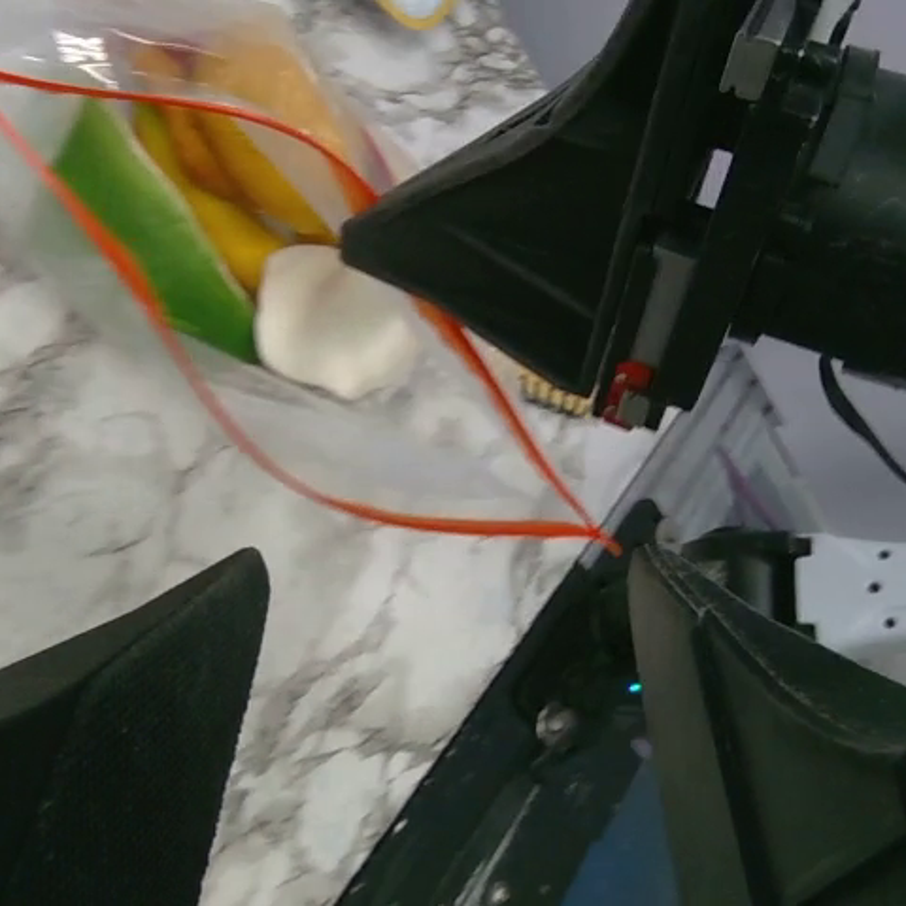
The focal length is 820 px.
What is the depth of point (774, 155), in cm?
13.5
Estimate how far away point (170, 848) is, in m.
0.100
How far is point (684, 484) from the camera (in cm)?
64.2
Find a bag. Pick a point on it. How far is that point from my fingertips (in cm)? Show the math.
Where the fingertips would meet: pixel (447, 565), depth ≈ 14.9 cm
Bag: pixel (176, 161), depth ≈ 34.2 cm
Forward = object depth - fingertip depth = 34.2 - 14.9 = 19.3 cm
Right of the fingertips ≈ -12.4 cm
Down from the fingertips ≈ -14.6 cm
Straight-line distance = √(forward² + right² + down²) = √(19.3² + (-12.4)² + (-14.6)²) = 27.2 cm
